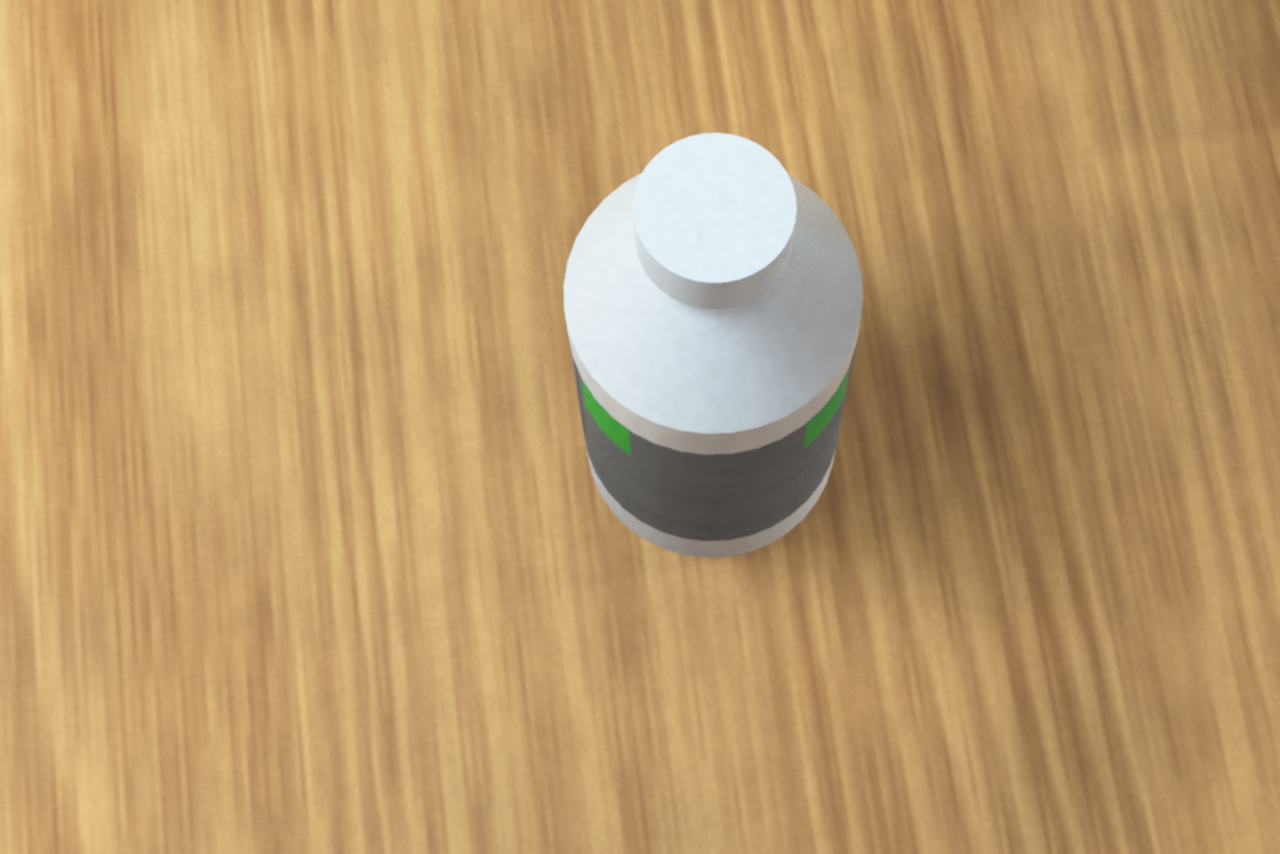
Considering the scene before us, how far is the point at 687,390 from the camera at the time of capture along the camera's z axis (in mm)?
418

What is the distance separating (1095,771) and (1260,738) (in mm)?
39

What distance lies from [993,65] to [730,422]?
0.574 feet

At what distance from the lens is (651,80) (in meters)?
0.55

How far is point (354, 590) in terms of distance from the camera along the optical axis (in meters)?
0.51

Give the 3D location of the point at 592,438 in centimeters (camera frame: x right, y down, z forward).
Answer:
(-1.1, 0.3, 47.7)

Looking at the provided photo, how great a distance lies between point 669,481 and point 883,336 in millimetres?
95

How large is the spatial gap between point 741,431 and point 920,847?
4.85 inches

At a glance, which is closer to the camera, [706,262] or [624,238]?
[706,262]

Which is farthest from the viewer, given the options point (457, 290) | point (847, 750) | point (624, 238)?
point (457, 290)

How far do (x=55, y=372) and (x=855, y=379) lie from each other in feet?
0.65

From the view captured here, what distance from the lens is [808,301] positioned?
41.6 cm

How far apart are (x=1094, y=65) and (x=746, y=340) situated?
0.612 ft

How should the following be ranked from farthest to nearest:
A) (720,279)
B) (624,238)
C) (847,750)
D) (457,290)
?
(457,290), (847,750), (624,238), (720,279)

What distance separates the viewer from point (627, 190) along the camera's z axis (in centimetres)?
43.4

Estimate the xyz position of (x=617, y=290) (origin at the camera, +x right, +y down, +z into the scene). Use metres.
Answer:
(-0.004, -0.026, 0.417)

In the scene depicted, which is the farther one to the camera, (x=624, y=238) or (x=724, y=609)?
(x=724, y=609)

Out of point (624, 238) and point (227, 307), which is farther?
point (227, 307)

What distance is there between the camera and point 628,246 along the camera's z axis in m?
0.41

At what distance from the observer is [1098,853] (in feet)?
1.60

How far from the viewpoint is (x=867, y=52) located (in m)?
0.55

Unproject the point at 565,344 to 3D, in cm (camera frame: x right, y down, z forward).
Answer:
(-1.8, -2.0, 53.1)

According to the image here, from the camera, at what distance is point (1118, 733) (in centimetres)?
49.7
